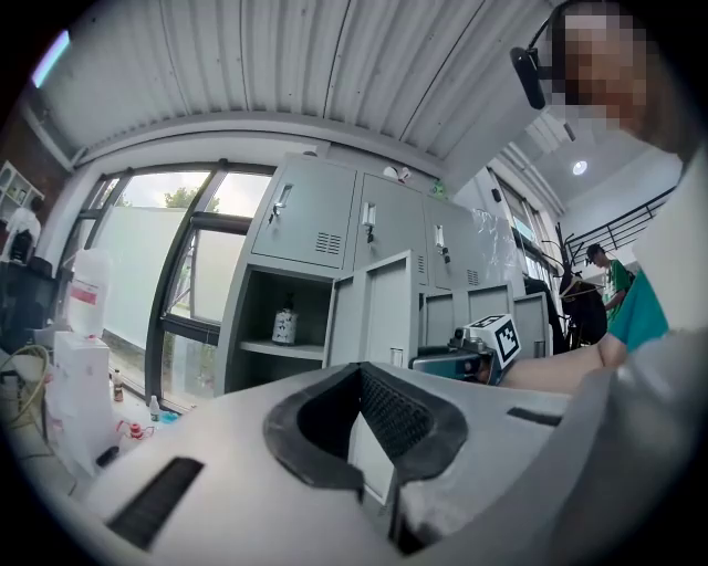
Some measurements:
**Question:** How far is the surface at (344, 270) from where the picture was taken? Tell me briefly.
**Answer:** The surface at (344, 270) sits about 47.4cm away.

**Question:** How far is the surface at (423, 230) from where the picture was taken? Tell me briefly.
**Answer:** The surface at (423, 230) sits about 59.6cm away.

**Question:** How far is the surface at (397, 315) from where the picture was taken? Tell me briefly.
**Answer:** The surface at (397, 315) sits about 26.0cm away.

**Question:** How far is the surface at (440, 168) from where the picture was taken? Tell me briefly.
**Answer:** The surface at (440, 168) sits about 136.7cm away.

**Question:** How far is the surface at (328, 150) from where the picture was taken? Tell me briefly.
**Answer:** The surface at (328, 150) sits about 116.9cm away.

